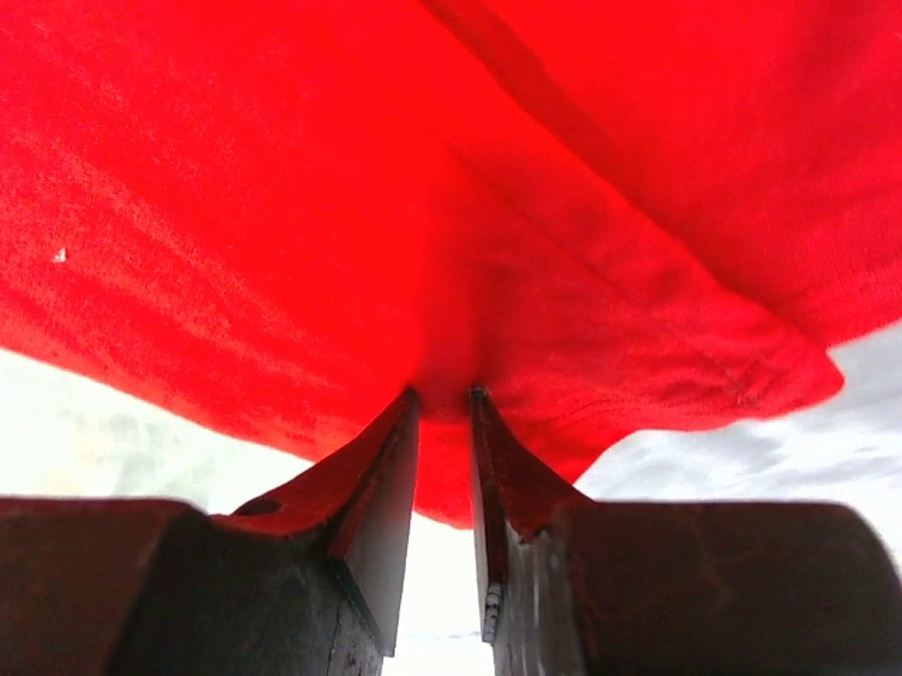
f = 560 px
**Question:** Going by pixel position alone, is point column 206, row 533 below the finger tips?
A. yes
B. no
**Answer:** A

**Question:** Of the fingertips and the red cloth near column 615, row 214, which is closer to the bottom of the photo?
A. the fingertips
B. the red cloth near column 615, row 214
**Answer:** A

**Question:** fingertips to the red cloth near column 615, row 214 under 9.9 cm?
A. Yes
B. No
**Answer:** A

